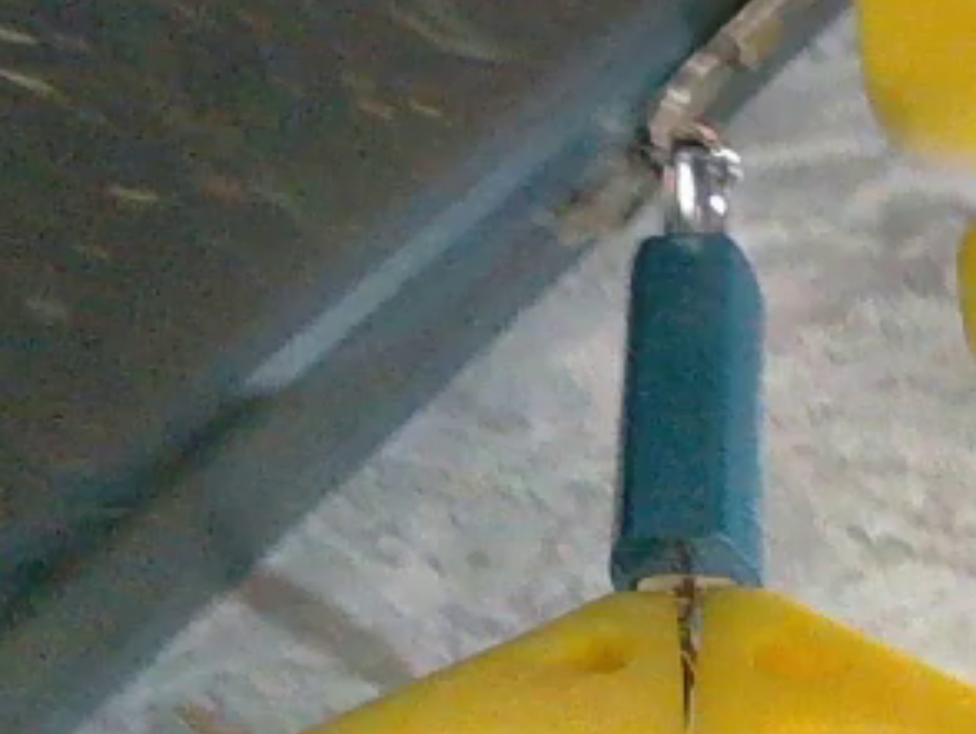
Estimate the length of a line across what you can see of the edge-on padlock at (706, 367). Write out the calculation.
True span: about 1.1 cm
Opposite edges: (625, 367), (761, 367)
Span in the image = 761 - 625 = 136 px
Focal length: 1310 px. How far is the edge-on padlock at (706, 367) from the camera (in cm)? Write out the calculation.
Depth = focal length * true span / span in the image = 1310 * 1.1 / 136 = 10.6 cm
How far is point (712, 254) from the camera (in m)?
0.110
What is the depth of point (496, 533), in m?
0.136
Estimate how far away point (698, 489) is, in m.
0.096
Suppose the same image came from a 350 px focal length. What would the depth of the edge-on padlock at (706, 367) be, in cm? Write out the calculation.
Depth = focal length * true span / span in the image = 350 * 1.1 / 136 = 2.8 cm
